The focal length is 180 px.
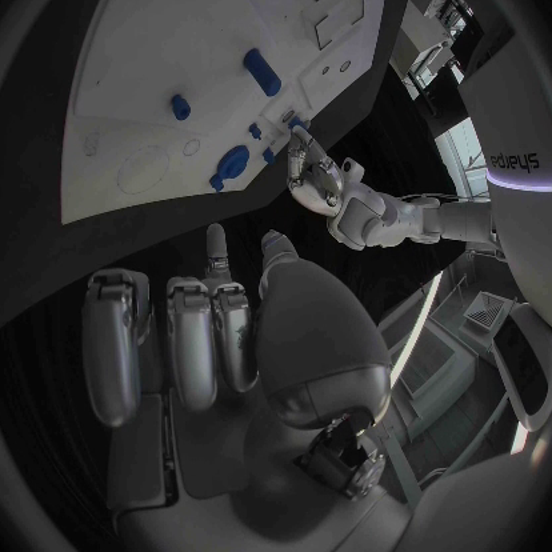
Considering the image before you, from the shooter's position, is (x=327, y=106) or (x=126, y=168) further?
(x=327, y=106)

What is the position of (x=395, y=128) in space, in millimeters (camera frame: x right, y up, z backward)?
(1045, 973, -1130)

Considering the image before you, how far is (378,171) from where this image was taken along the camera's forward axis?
4.330 ft

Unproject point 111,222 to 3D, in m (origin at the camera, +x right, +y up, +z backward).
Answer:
(-0.216, 0.054, -0.167)

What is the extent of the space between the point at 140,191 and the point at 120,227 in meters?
0.069

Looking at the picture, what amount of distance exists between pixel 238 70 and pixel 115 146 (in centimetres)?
12.1

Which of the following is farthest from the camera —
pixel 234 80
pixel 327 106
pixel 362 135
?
pixel 362 135

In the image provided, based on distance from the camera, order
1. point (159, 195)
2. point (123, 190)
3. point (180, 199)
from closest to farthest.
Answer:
1. point (123, 190)
2. point (159, 195)
3. point (180, 199)

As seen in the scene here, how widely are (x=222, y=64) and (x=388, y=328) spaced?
317.6 centimetres

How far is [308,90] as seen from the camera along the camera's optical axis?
211 mm

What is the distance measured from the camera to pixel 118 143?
3.79 inches

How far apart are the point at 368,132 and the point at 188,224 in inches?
62.35

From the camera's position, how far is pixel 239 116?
0.189 meters

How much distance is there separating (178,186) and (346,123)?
56.8cm

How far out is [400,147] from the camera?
118.4 centimetres

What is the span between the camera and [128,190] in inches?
5.85

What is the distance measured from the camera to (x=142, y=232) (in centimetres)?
24.8

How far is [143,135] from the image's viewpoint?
112 mm

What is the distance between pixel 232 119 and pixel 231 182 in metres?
0.165

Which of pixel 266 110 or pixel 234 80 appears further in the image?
pixel 266 110

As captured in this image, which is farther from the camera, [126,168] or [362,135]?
[362,135]

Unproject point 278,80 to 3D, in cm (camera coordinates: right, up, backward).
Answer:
(0.4, 12.4, -10.9)

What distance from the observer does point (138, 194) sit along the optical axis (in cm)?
16.6
